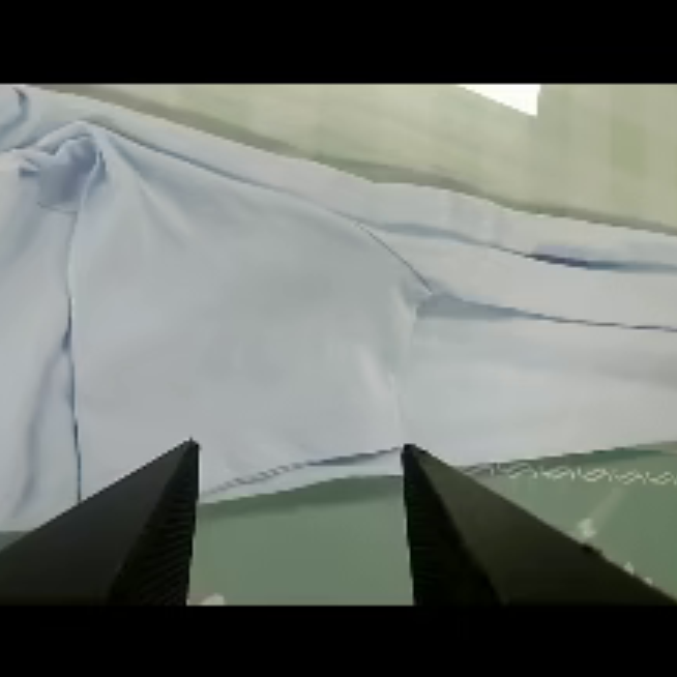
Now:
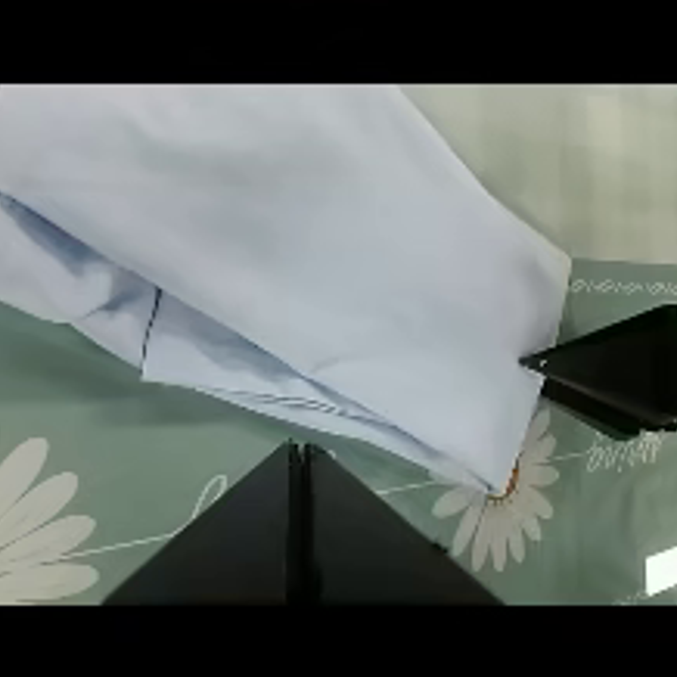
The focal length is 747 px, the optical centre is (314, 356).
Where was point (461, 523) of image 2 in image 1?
out of view
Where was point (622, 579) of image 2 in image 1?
out of view
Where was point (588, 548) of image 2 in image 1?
out of view
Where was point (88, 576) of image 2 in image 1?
out of view
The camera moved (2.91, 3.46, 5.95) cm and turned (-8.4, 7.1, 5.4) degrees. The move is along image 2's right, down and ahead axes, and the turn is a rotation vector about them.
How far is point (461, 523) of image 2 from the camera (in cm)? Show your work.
Same point in image 1: out of view, so can't triangulate
Depth by eye ~ 42.6 cm
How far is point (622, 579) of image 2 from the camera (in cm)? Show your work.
Same point in image 1: out of view, so can't triangulate
Depth by eye ~ 51.9 cm
